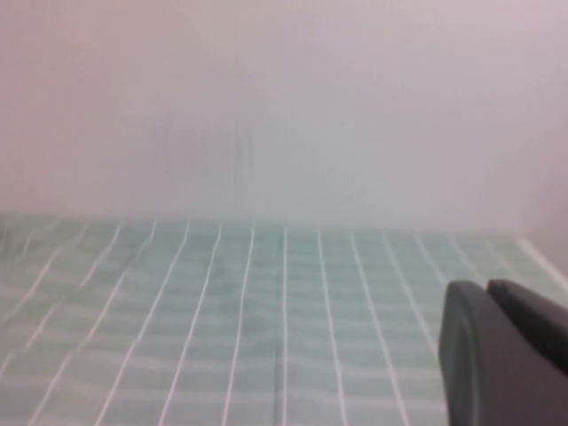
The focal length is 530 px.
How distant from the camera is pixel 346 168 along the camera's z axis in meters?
0.76

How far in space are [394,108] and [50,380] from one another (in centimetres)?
52.7

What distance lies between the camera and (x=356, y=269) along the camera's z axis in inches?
26.68

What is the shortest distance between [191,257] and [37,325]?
0.21 m

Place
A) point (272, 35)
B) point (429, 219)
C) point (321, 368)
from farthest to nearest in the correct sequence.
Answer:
1. point (429, 219)
2. point (272, 35)
3. point (321, 368)

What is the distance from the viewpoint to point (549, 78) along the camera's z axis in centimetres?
70.7

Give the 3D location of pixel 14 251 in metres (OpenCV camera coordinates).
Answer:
(-0.338, 0.042, 0.698)

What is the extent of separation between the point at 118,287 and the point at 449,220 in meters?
0.47

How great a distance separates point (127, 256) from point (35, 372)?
0.25 m

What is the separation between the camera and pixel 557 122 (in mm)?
731

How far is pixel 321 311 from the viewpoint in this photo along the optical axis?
0.57 m

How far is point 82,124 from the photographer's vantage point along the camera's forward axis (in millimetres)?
754

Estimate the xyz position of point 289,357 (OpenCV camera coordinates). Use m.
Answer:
(0.012, 0.127, 0.491)

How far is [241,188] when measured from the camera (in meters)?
0.78

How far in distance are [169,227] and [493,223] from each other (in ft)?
1.56

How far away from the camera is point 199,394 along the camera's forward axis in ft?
1.44

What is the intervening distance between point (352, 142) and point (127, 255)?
341mm

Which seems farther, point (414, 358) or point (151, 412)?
point (414, 358)

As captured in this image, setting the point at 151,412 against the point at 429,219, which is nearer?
the point at 151,412

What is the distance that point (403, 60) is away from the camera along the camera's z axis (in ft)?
2.30

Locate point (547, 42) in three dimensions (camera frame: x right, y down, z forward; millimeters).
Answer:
(343, -225, 686)

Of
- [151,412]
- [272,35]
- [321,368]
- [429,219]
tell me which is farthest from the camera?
[429,219]
